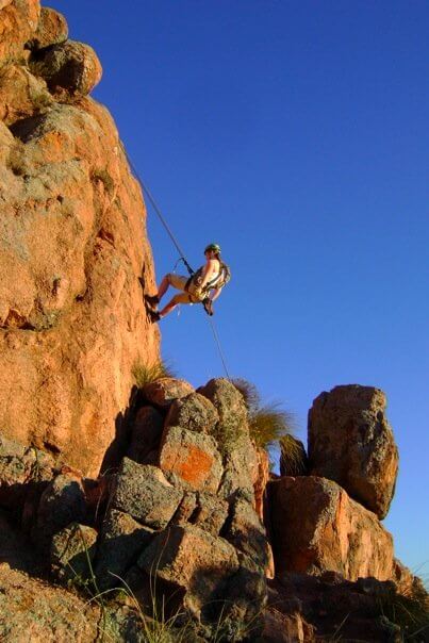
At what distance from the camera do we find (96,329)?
11.9 m

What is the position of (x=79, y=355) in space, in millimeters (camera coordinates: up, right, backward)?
(-537, -2166, -11398)

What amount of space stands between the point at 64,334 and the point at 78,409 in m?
1.22

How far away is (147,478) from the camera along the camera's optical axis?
8.86m

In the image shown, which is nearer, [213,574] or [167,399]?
[213,574]

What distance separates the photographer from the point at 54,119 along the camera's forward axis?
43.8 ft

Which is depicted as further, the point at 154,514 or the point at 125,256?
the point at 125,256

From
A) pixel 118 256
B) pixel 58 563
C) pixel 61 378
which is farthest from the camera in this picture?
pixel 118 256

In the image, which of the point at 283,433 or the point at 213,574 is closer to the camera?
the point at 213,574

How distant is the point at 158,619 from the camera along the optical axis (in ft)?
24.8

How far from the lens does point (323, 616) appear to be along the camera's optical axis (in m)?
10.3

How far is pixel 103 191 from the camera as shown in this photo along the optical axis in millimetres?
13648

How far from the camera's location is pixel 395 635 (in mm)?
9492

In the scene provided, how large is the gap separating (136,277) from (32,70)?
5.03 meters

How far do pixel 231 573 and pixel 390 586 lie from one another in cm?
419

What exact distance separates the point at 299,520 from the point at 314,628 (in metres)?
4.59

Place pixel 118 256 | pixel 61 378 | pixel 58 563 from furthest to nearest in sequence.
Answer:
pixel 118 256, pixel 61 378, pixel 58 563

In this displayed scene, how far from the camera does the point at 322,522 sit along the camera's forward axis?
45.3ft

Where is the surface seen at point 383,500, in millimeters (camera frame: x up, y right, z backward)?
(-4200, 3963, -16656)

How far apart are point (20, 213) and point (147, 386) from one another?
406cm

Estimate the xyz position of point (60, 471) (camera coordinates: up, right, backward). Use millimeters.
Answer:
(-1969, -2033, -9367)

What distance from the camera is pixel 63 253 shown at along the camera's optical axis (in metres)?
11.7

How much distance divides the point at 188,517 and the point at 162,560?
103 cm
